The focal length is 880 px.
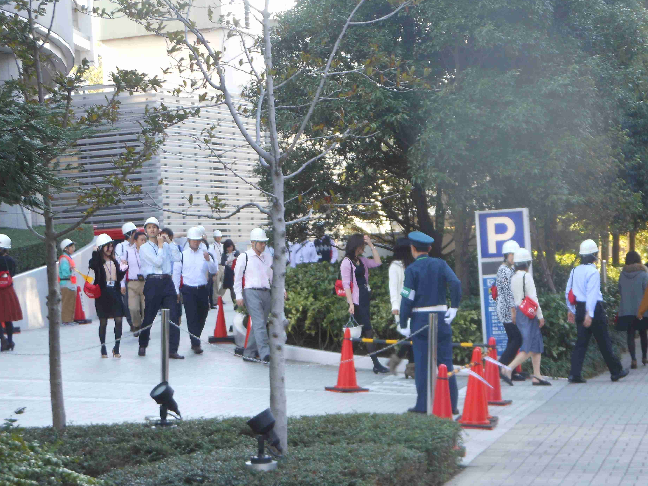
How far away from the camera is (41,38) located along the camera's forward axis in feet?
27.4

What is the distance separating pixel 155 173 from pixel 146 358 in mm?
10513

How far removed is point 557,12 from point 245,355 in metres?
7.55

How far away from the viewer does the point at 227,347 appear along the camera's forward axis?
48.2ft

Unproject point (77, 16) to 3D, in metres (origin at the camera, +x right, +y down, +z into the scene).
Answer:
(-14.37, -13.24, 51.49)

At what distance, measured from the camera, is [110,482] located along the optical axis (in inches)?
213

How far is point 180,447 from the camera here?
6.51 meters

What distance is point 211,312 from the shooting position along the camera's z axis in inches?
805

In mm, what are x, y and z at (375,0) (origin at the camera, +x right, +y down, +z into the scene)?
(858, -4024, 14496)

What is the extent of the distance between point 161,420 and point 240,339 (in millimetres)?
7259

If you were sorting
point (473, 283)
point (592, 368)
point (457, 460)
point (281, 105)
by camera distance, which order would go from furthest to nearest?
point (473, 283) → point (592, 368) → point (281, 105) → point (457, 460)

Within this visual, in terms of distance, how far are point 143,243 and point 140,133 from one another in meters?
6.13

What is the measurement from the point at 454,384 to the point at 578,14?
7.97 m

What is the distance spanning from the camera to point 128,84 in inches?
277

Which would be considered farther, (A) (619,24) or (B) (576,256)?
(B) (576,256)

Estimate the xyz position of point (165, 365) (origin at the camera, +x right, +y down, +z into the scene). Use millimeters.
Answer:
(-1486, 1149, 8279)

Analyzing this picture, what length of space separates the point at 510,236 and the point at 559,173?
196 cm

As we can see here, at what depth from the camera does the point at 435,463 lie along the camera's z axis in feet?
20.6

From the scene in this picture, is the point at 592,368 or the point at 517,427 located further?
the point at 592,368

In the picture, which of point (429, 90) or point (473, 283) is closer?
point (429, 90)

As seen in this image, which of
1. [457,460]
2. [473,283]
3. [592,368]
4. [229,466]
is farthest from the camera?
[473,283]

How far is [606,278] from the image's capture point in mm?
22846

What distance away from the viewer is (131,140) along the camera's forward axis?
293 inches
